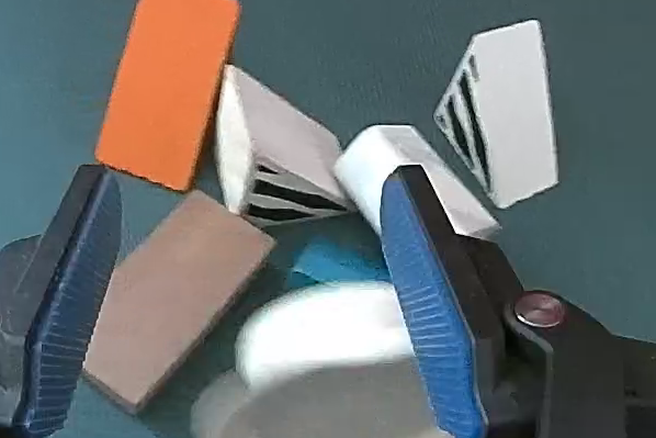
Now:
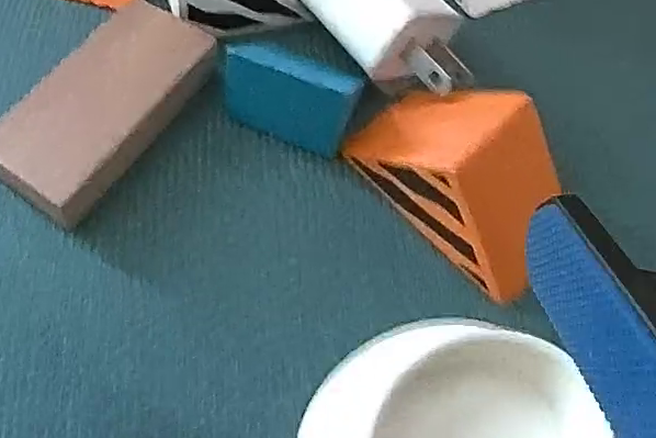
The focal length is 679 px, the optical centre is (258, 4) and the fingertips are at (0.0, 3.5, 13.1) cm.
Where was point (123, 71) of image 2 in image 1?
[188, 273]
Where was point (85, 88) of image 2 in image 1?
[151, 287]
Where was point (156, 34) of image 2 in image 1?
[218, 234]
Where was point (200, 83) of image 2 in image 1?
[256, 280]
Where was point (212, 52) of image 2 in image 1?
[268, 253]
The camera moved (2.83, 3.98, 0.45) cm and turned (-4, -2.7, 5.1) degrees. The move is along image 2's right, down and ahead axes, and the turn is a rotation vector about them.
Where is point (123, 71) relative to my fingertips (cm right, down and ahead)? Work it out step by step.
In image 1: (188, 273)
Lens distortion: too large to triangulate
Depth by eye ≈ 16.1 cm
Right of the camera = (x − centre x) × depth ÷ focal length = (123 − 258) × 16.1 ÷ 679 = -3.2 cm
Down from the camera = (y − centre y) × depth ÷ focal length = (71 − 4) × 16.1 ÷ 679 = 1.6 cm
Offset = (right, down, depth) − fingertips = (-3.2, 1.6, 16.1) − (0.0, 3.5, 13.1) = (-3.2, -1.9, 3.0) cm
Between the fingers? no
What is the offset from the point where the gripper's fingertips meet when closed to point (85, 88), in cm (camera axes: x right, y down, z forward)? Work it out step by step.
In image 1: (151, 287)
Lens distortion: too large to triangulate
Depth by eye ≈ 15.7 cm
Right of the camera = (x − centre x) × depth ÷ focal length = (85 − 258) × 15.7 ÷ 679 = -4.0 cm
Down from the camera = (y − centre y) × depth ÷ focal length = (88 − 4) × 15.7 ÷ 679 = 1.9 cm
Offset = (right, down, depth) − fingertips = (-4.0, 1.9, 15.7) − (0.0, 3.5, 13.1) = (-4.0, -1.6, 2.6) cm
Between the fingers? no
